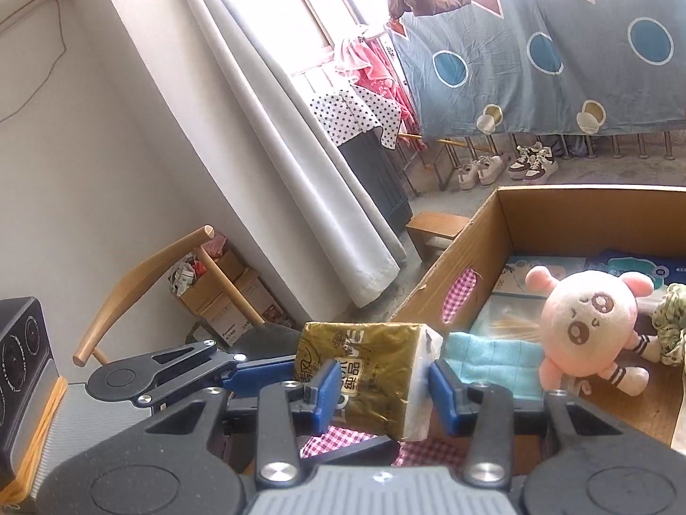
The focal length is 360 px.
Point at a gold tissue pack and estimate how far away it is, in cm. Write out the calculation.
Location: (366, 375)
Edge pixels: (356, 430), (373, 323)
Size in pixels = √((373 - 356)² + (430 - 323)²) = 108 px
True size ≈ 4.5 cm
Depth = focal length × true size / size in pixels = 360 × 4.5 / 108 = 15.0 cm
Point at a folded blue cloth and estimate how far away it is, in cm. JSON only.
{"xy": [491, 359], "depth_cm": 34.7}
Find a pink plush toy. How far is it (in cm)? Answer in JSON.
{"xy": [587, 326], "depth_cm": 26.2}
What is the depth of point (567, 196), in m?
0.368
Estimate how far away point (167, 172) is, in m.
1.316
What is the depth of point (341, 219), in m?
1.304
